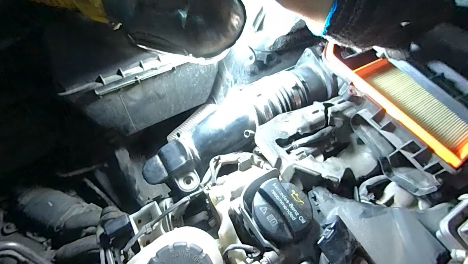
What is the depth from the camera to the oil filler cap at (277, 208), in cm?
23.6
